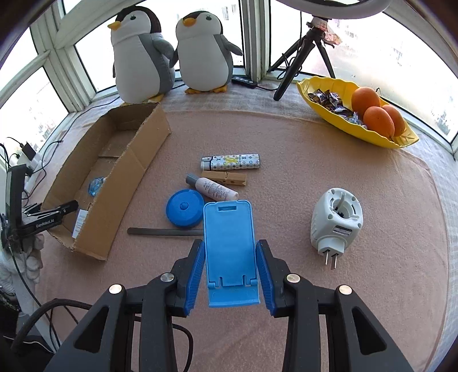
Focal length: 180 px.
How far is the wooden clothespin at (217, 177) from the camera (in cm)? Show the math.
Actual size ≈ 5.8 cm
Edges: (201, 177), (247, 179)
Apparent size = √((247 − 201)² + (179 − 177)²) = 46 px
Distance = focal length × actual size / apparent size = 180 × 5.8 / 46 = 22.7 cm
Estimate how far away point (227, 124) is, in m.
0.29
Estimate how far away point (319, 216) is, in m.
0.16
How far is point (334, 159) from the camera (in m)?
0.24
